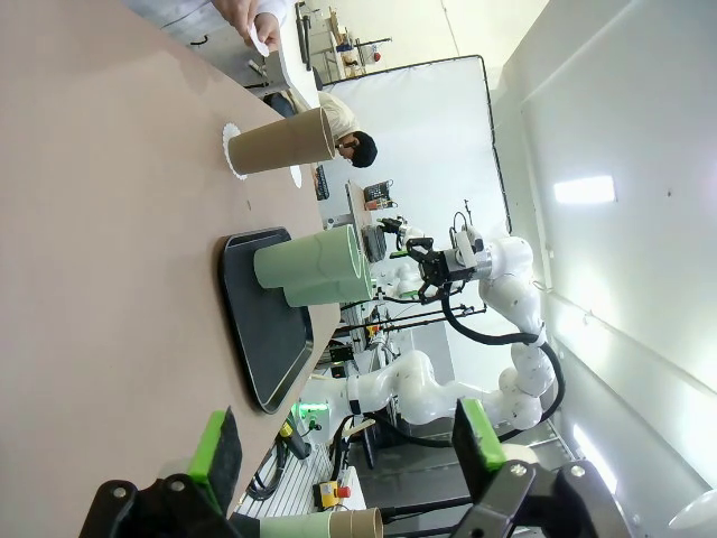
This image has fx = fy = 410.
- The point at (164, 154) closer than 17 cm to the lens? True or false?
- False
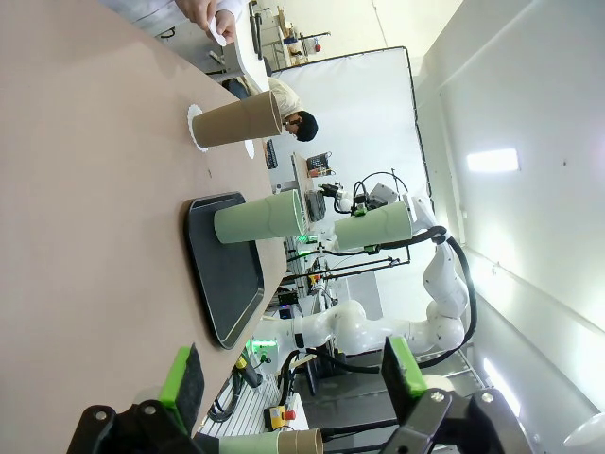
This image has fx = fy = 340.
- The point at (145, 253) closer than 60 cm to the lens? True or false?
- True
